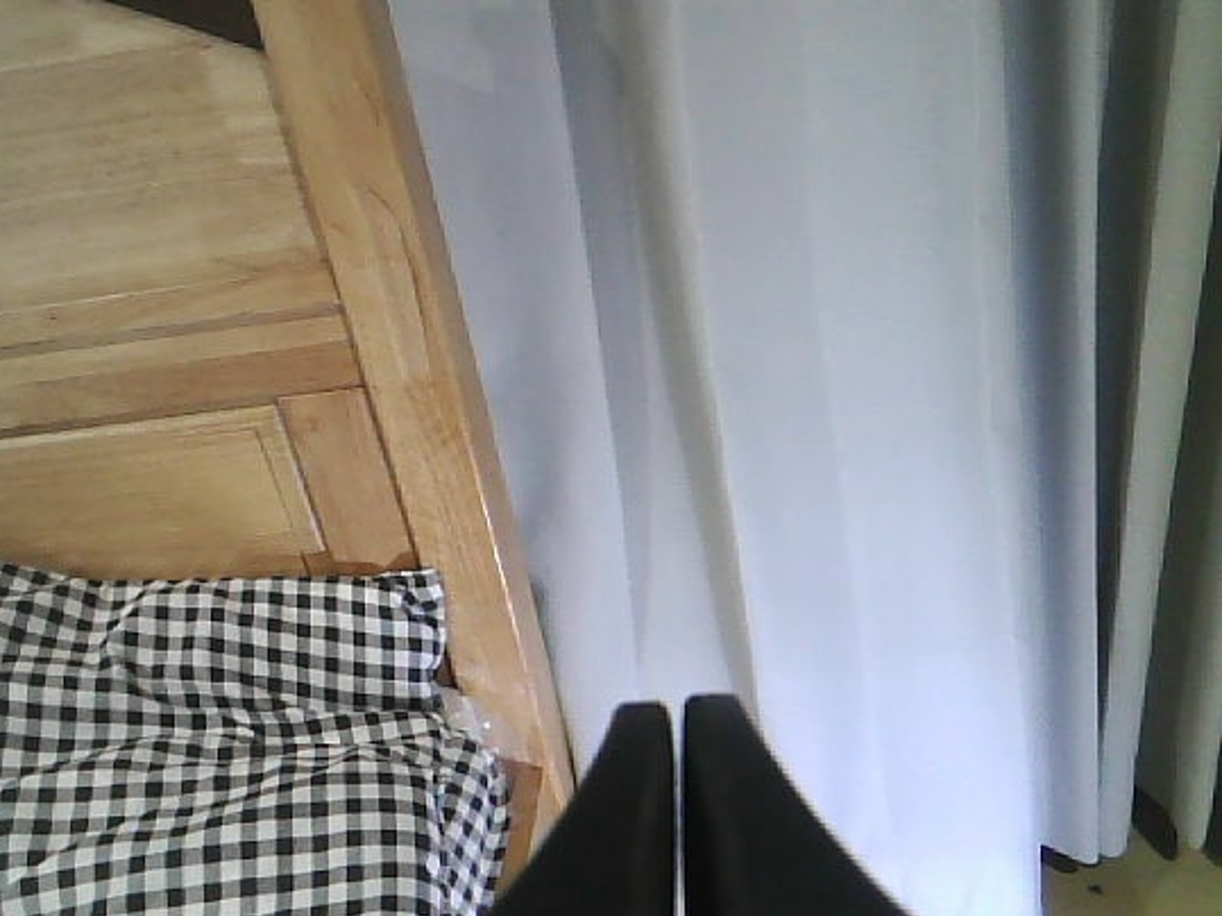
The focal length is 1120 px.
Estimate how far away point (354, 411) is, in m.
0.78
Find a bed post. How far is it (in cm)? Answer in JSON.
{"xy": [336, 69], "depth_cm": 67.1}
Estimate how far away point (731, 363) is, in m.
0.82
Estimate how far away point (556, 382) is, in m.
0.90
